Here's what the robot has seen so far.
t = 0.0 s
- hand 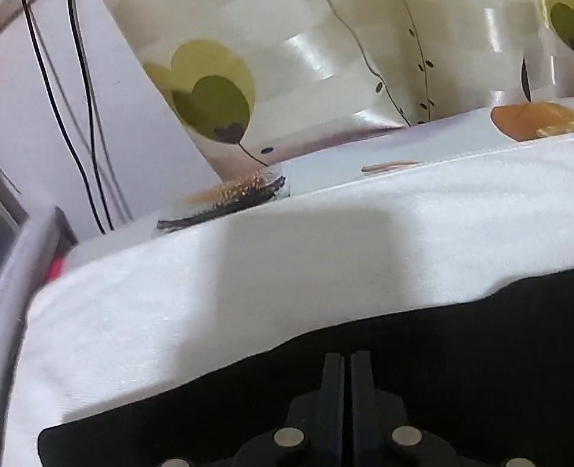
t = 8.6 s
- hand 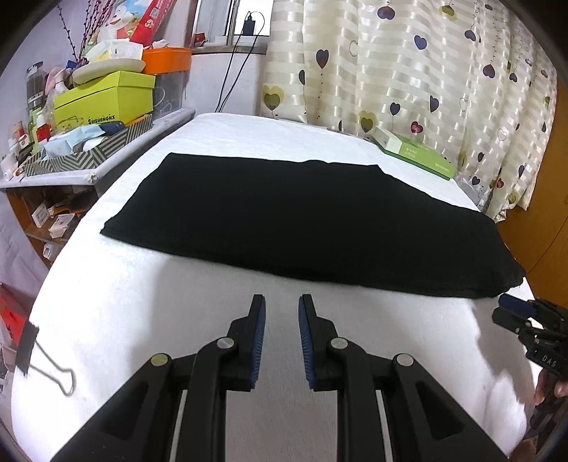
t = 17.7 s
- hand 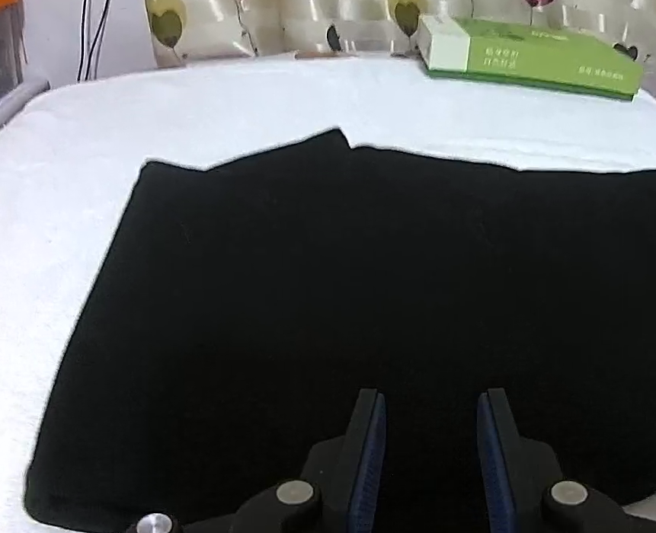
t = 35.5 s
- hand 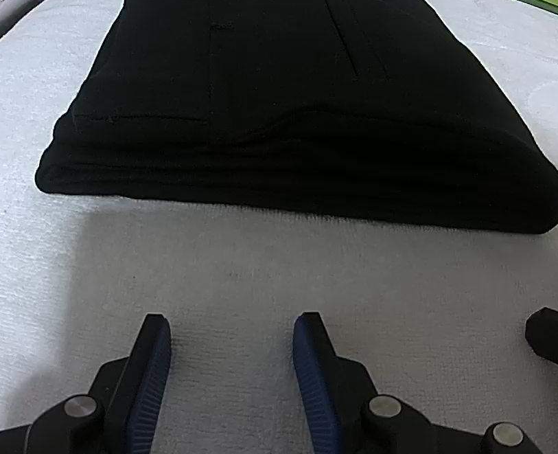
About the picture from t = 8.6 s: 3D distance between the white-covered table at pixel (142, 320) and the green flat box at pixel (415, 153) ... 62 cm.
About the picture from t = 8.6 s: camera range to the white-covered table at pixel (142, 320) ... 12 cm.
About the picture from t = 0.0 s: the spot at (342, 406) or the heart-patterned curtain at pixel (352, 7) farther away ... The heart-patterned curtain at pixel (352, 7).
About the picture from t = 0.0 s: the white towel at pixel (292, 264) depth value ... 16 cm.
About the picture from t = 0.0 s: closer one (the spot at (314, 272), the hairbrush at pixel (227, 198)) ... The spot at (314, 272).
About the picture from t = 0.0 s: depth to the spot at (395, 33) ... 22 cm.
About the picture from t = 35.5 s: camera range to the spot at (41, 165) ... 15 cm.
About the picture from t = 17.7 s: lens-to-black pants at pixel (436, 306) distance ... 18 cm.
